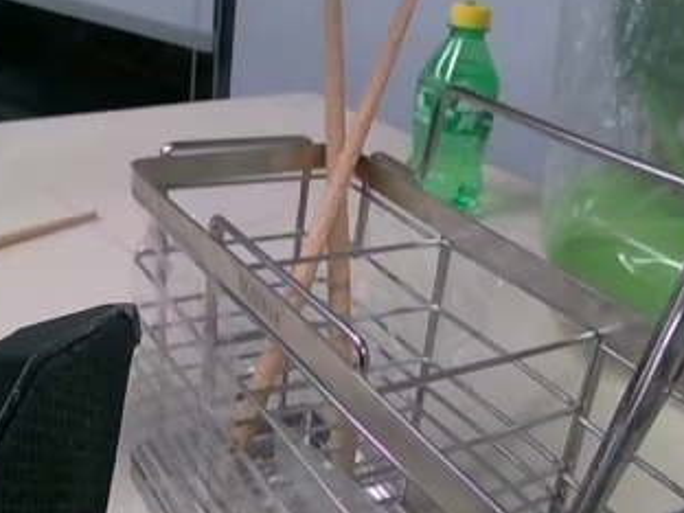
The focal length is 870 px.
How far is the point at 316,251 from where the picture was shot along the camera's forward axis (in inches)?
11.94

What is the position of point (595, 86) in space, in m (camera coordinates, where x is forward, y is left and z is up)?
(0.456, -0.132, 0.088)

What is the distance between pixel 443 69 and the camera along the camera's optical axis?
62.7cm

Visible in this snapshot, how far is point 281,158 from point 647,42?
0.233 metres

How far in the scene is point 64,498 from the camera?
0.249 feet

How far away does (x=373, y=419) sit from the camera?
0.612ft

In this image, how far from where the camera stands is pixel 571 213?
0.446m

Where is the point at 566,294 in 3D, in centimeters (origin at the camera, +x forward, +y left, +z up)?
(22.3, -5.8, -1.0)

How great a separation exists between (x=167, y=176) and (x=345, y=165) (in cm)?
6.0

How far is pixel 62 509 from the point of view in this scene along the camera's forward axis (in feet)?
0.247

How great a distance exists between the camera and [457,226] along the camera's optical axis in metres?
0.268

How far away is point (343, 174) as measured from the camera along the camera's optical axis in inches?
11.72

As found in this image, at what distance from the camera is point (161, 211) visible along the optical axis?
27.2 centimetres

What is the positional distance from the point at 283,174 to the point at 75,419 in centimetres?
22.7

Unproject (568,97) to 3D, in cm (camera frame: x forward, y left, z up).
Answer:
(47.6, -12.3, 8.6)

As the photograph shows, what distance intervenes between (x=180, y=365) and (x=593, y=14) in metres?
0.290
